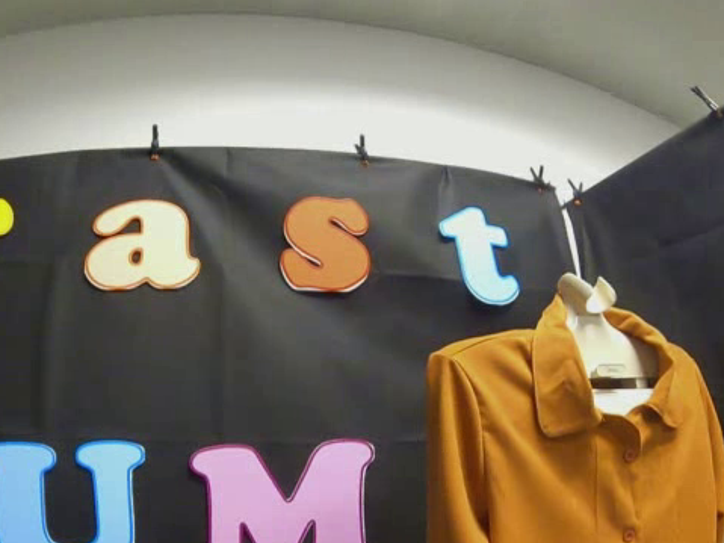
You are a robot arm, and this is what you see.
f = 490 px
Looking through the camera, the brown-orange shirt at x=572, y=493 is about 41.9cm away.
Measured from the camera, the spot at pixel x=479, y=170 sits behind the spot at pixel x=232, y=155 by 28.3cm.
The estimated depth of the spot at pixel x=640, y=224 from the camera is 121.2cm.
Between the spot at pixel x=469, y=209 and the spot at pixel x=20, y=247, the more distant from the lens is the spot at pixel x=469, y=209.
Of the spot at pixel x=162, y=112 and the spot at pixel x=631, y=425, nearest the camera position is the spot at pixel x=631, y=425.
The direct distance between the spot at pixel x=479, y=170 and the spot at pixel x=469, y=209 works out to 21.2cm.
Measured point to point, the spot at pixel x=640, y=224 and the brown-orange shirt at x=572, y=493 are 105.4cm apart.
The spot at pixel x=631, y=425 lies at a distance from the spot at pixel x=20, y=247 of about 110.6cm.
